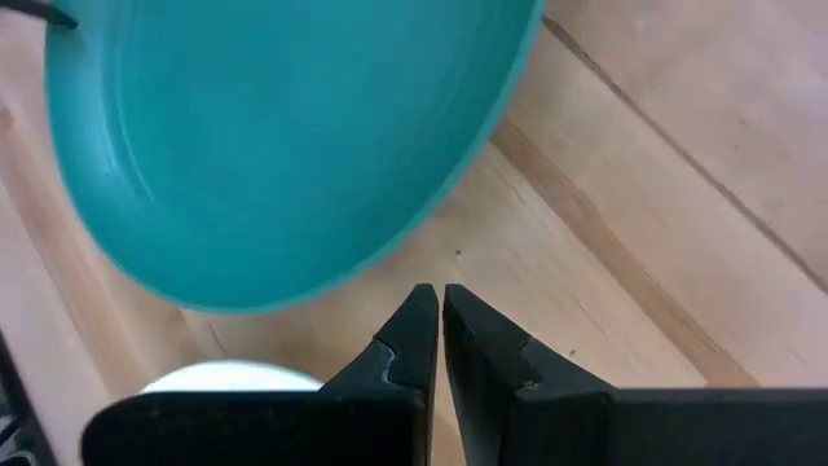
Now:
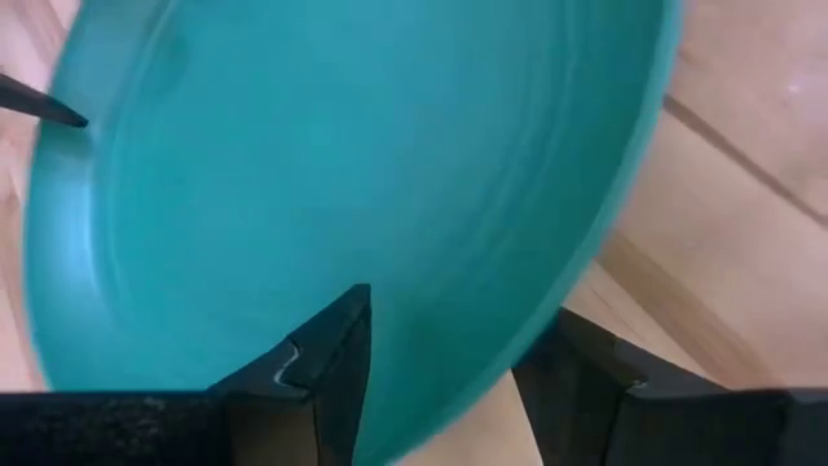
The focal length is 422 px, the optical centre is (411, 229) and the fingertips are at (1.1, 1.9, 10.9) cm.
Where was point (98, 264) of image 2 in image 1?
[120, 160]
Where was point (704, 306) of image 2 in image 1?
[571, 182]
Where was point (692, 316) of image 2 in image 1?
[563, 190]
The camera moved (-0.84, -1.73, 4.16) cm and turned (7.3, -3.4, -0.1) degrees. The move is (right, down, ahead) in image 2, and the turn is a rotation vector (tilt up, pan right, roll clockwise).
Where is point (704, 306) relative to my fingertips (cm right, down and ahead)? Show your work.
In image 1: (571, 182)
Lens distortion: small
Corrected for the turn = (571, 182) rotated by (-7.3, 3.4, 0.1) degrees = (599, 236)
Shift in x = 599 - 704 = -105 px
Pixels from centre = 599 - 411 = 188 px
Depth = (focal length * move right - pixels from centre * move ahead) / shift = (422 * (-0.84) - 188 * 4.16) / (-105) = (-354.48 - 782.08) / (-105) = -1136.56 / (-105) = 10.8 cm
Right of the camera = (x - centre x) * depth / focal length = (704 - 411) * 10.8 / 422 = 7.5 cm
Down from the camera = (y - centre y) * depth / focal length = (306 - 229) * 10.8 / 422 = 2.0 cm
From the fingertips = (right, down, depth) - fingertips = (7.5, 2.0, 10.8) - (1.1, 1.9, 10.9) = (6.4, 0.1, -0.1) cm
Would closing now pinch that exact spot? no
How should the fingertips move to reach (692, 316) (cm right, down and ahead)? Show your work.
In image 1: (563, 190)
Lens distortion: small
Corrected for the turn = (563, 190) rotated by (-7.3, 3.4, 0.1) degrees = (591, 244)
Shift in x = 591 - 692 = -101 px
Pixels from centre = 591 - 411 = 180 px
Depth = (focal length * move right - pixels from centre * move ahead) / shift = (422 * (-0.84) - 180 * 4.16) / (-101) = (-354.48 - 748.8) / (-101) = -1103.28 / (-101) = 10.9 cm
Right of the camera ~ 7.4 cm
Down from the camera ~ 2.3 cm
From the fingertips = (right, down, depth) - fingertips = (7.4, 2.3, 10.9) - (1.1, 1.9, 10.9) = (6.3, 0.4, 0.0) cm
Would closing now pinch that exact spot? no
